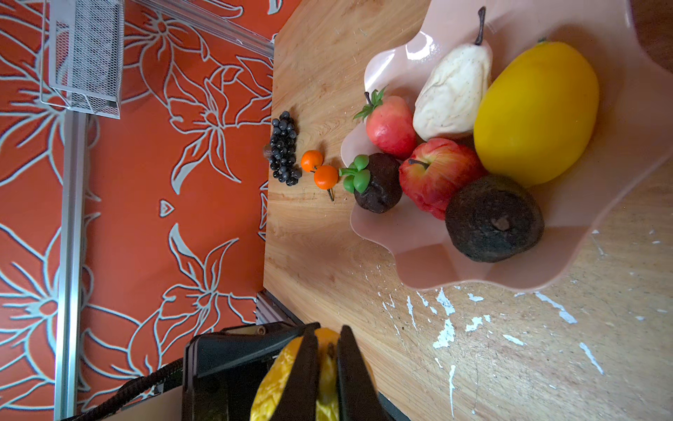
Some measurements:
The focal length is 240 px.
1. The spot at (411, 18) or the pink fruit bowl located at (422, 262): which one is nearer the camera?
the pink fruit bowl located at (422, 262)
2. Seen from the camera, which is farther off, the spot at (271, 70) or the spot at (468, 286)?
the spot at (271, 70)
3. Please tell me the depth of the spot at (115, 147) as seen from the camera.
556 millimeters
